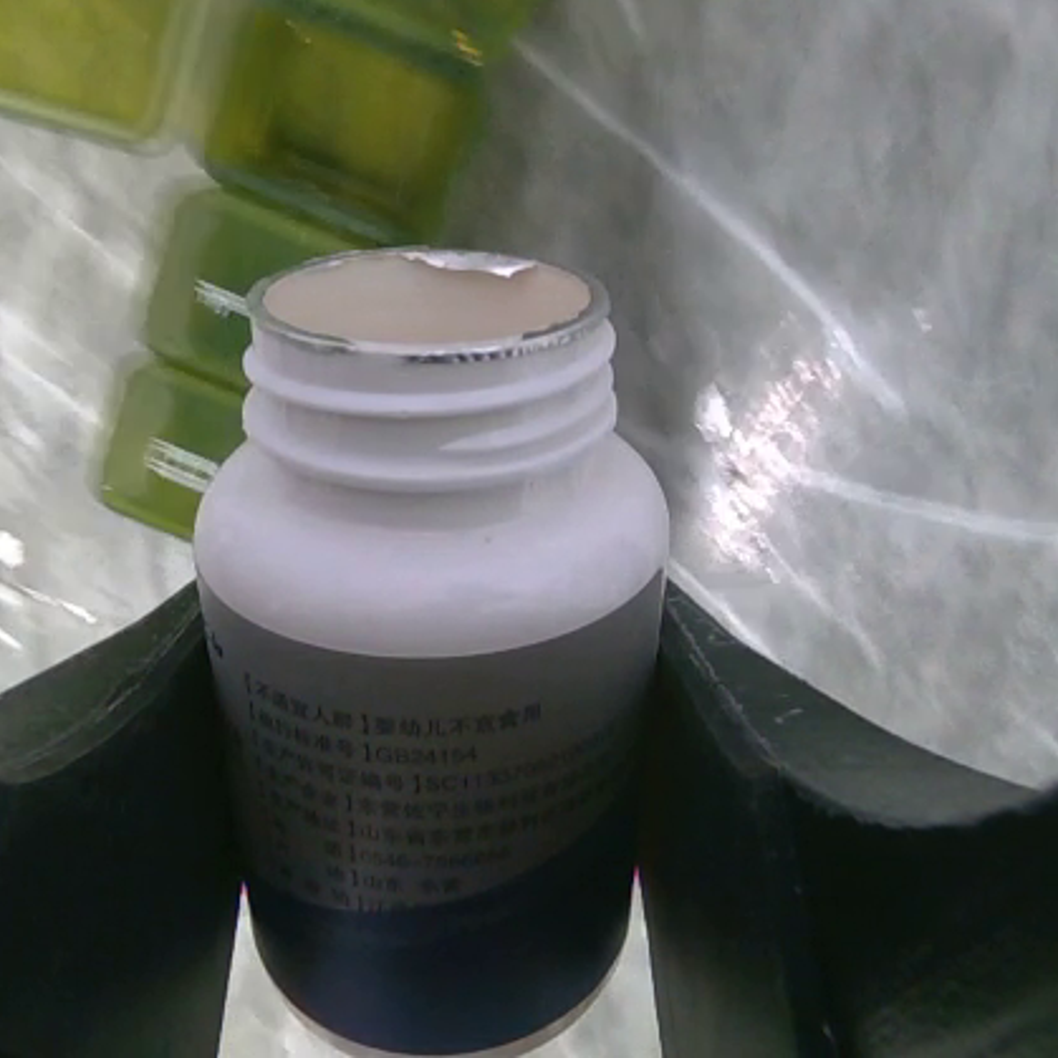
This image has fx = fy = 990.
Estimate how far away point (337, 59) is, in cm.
15.6
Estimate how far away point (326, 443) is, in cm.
8.5
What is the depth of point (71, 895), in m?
0.074
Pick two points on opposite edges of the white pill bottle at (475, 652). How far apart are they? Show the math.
Actual span ~ 4.4 cm
Opposite edges: (210, 652), (655, 652)
Apparent span = 655 - 210 = 445 px
